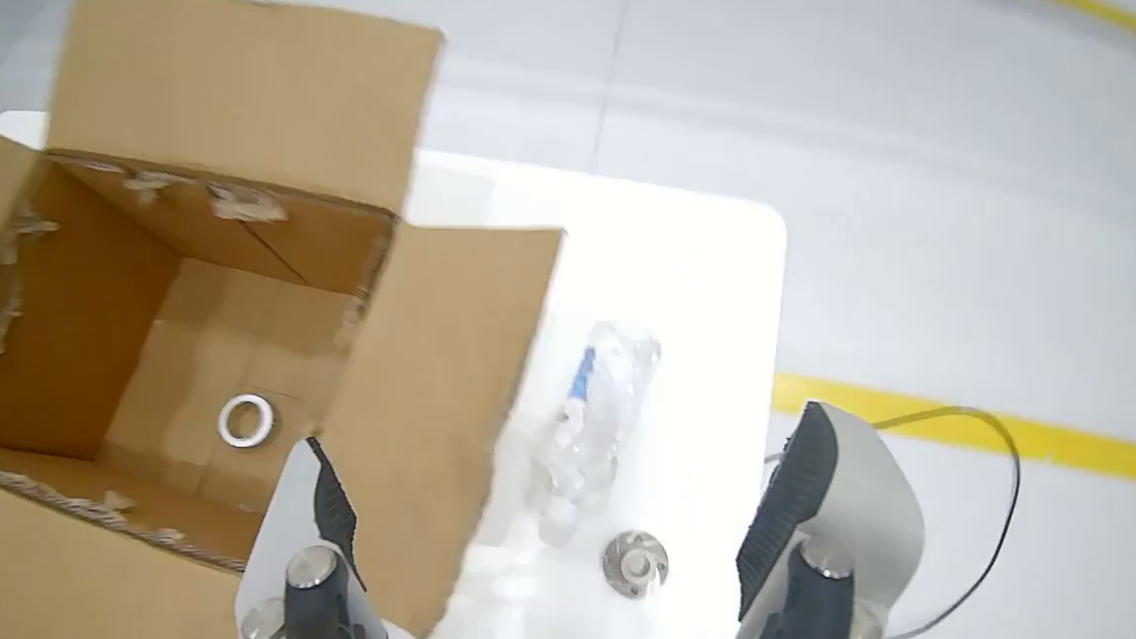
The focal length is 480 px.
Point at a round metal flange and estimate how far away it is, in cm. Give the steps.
Pixel: (634, 561)
Opposite edges: (606, 579), (662, 547)
Size in pixels = sqrt((662 - 606)^2 + (579 - 547)^2) = 64 px
Physical size: about 5.4 cm
Depth = focal length * physical size / size in pixels = 480 * 5.4 / 64 = 40.5 cm
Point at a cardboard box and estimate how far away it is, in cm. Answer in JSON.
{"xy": [204, 236], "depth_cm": 40.4}
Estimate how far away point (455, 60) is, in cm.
133.0
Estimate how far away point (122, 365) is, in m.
0.424
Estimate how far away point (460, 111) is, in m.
1.262
